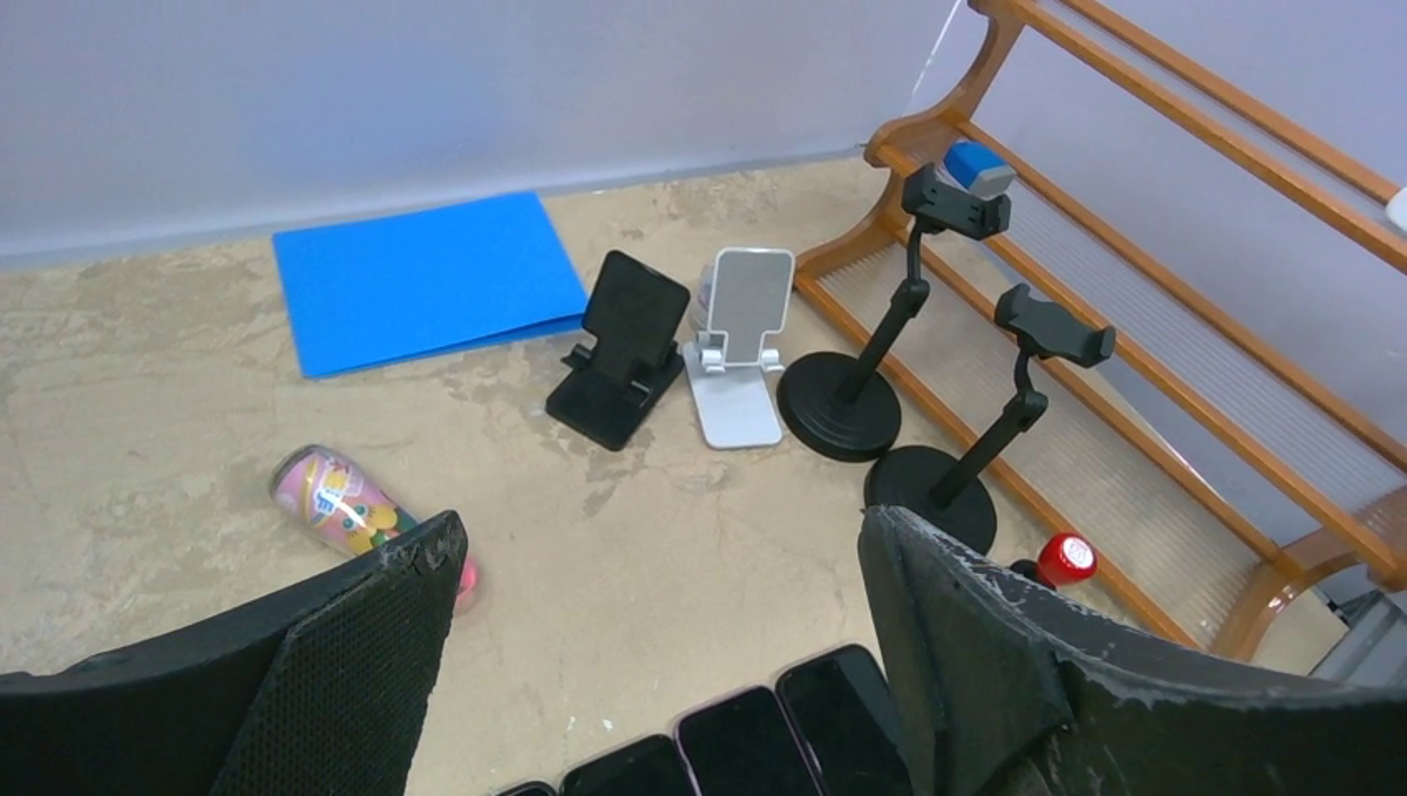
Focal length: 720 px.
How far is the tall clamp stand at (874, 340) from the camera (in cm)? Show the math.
Real span ≈ 22.6 cm
Endpoints: (817, 450), (954, 188)
Span in pixels = √((954 - 817)² + (450 - 188)²) = 296 px
Distance from the camera = focal length × real span / span in pixels = 720 × 22.6 / 296 = 55.0 cm
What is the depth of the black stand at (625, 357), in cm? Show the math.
Real span ≈ 13.6 cm
Endpoints: (592, 438), (660, 274)
Span in pixels = √((660 - 592)² + (438 - 274)²) = 178 px
Distance from the camera = focal length × real span / span in pixels = 720 × 13.6 / 178 = 55.0 cm
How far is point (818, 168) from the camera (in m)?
0.865
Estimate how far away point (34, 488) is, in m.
0.420
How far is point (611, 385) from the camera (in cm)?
56.2
